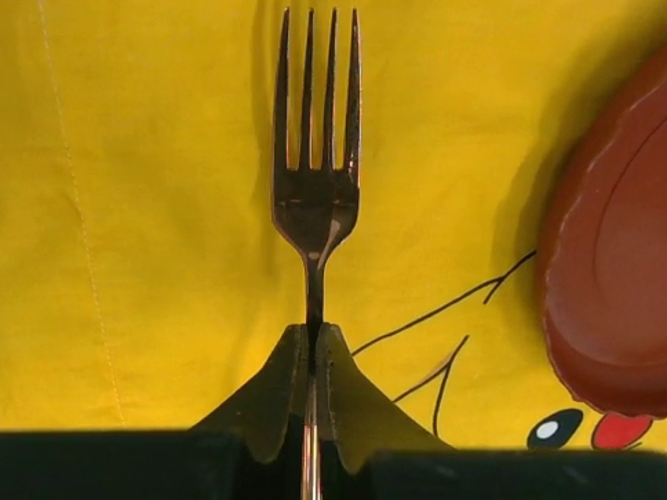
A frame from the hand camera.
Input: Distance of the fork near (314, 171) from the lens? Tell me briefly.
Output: The fork near (314, 171) appears at a camera distance of 5.7 inches.
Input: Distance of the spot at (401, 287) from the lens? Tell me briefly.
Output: The spot at (401, 287) appears at a camera distance of 7.2 inches.
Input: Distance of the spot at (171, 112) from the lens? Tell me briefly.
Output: The spot at (171, 112) appears at a camera distance of 5.3 inches.
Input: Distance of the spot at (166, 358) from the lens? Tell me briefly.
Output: The spot at (166, 358) appears at a camera distance of 6.7 inches.
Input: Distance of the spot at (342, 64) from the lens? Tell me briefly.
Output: The spot at (342, 64) appears at a camera distance of 5.6 inches.
